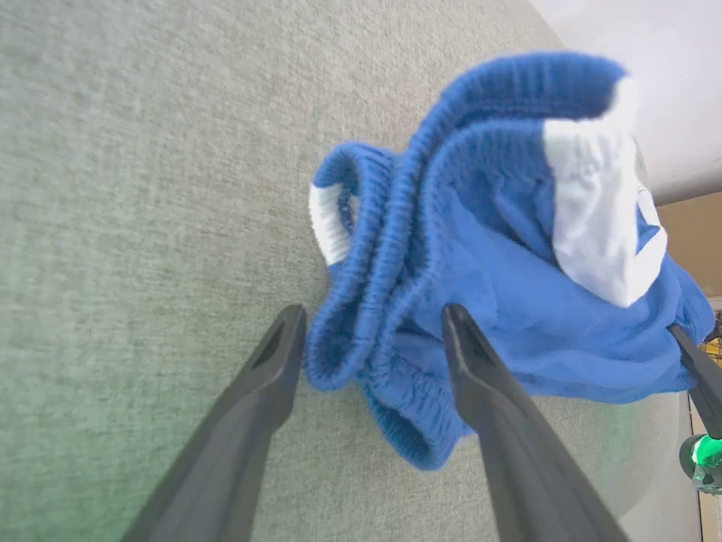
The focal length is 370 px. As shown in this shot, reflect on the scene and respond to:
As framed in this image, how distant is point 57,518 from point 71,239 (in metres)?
0.059

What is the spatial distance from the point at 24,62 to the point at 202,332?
71 mm

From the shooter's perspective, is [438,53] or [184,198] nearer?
[184,198]

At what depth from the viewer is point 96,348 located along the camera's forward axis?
3.32 inches

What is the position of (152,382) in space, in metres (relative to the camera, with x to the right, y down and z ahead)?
(-0.049, 0.026, 0.090)

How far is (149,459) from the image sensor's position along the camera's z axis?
9.0 cm

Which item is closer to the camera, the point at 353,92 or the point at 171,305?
the point at 171,305

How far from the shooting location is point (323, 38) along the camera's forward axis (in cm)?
12.9

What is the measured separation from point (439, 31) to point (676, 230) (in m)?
1.017

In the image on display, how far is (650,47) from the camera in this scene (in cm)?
48.0

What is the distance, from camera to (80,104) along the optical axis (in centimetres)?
8.4

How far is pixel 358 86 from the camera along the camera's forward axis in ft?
0.445

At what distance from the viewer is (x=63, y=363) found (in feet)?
0.265

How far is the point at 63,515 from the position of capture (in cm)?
8.1

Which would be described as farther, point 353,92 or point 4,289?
point 353,92

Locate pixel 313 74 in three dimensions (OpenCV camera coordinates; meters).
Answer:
(-0.016, -0.067, 0.124)

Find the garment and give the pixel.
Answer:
[391,300]

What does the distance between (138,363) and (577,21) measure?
0.616 m
